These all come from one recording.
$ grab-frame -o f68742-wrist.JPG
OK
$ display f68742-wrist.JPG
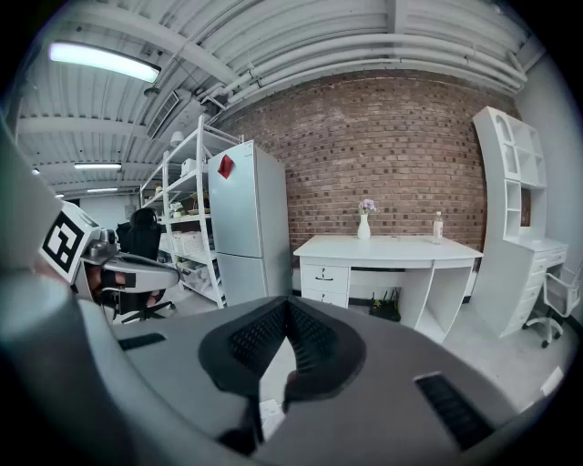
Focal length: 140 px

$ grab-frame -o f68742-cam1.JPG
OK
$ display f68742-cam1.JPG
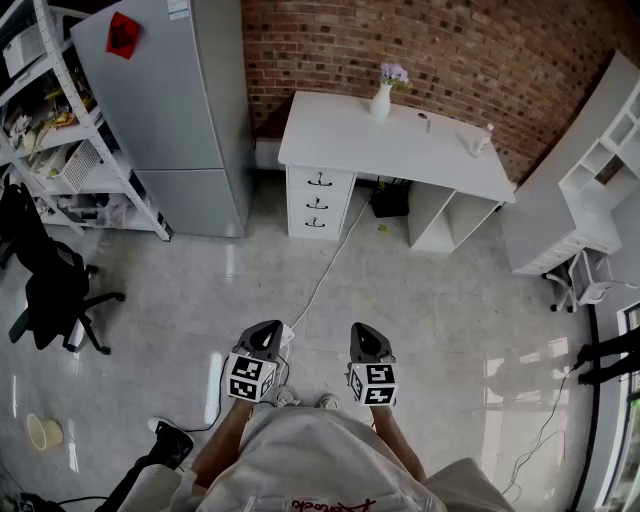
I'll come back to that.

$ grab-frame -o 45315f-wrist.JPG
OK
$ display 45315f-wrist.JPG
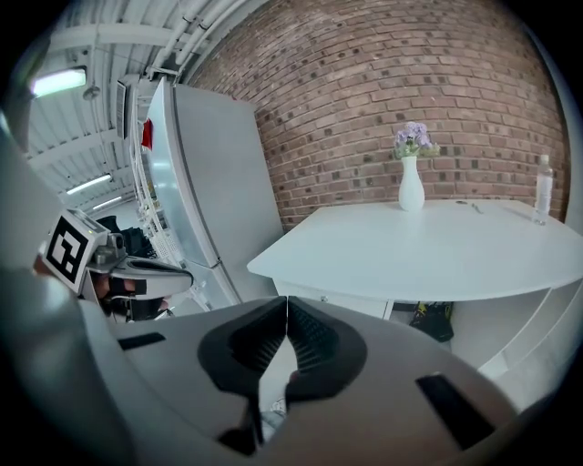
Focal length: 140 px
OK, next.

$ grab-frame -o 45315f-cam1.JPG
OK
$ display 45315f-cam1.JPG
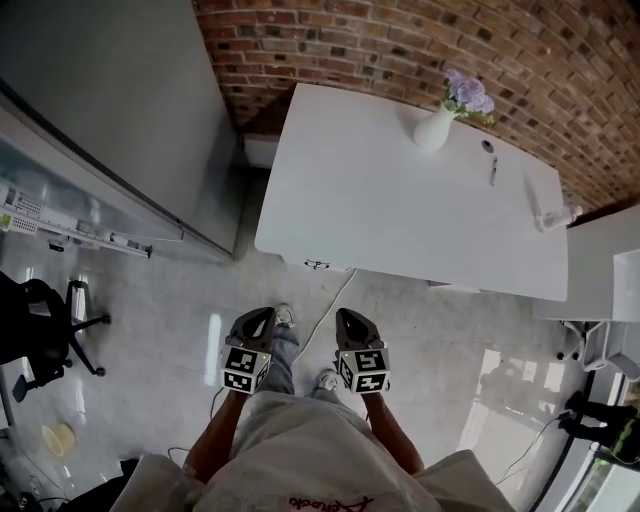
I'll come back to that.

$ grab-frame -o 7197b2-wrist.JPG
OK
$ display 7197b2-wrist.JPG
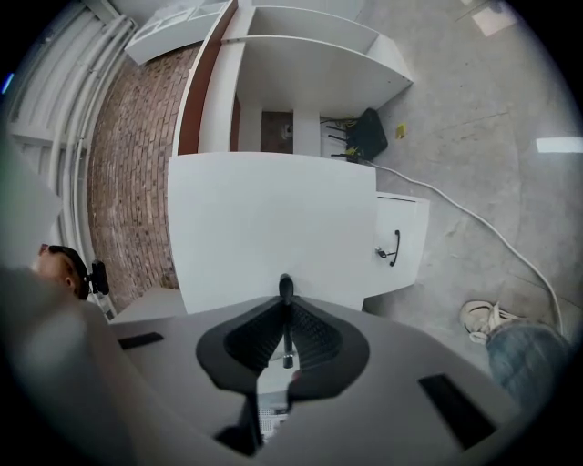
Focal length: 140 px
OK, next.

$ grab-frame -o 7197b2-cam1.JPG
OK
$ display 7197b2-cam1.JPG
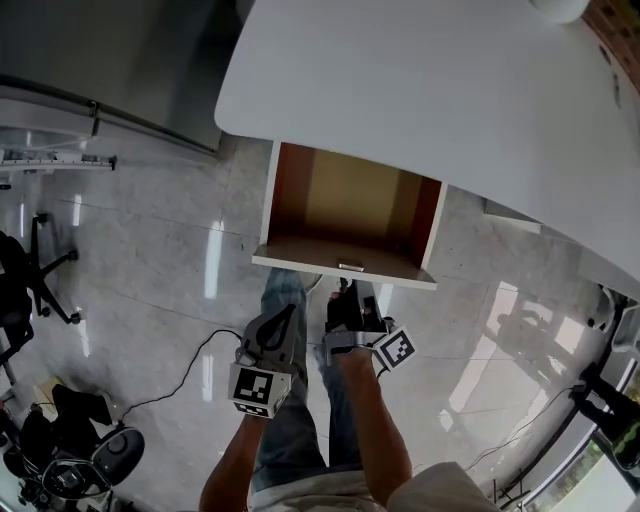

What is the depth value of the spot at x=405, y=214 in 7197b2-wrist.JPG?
355 mm
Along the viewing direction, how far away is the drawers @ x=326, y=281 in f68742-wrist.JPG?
845 mm
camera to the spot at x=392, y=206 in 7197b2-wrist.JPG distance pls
340 mm
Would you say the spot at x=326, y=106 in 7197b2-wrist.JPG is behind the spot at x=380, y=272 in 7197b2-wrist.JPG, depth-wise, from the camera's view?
yes
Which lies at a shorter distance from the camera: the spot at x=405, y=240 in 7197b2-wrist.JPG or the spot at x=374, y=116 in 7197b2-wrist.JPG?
the spot at x=405, y=240 in 7197b2-wrist.JPG
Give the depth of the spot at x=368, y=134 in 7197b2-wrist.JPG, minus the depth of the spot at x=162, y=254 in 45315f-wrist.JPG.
-389 mm
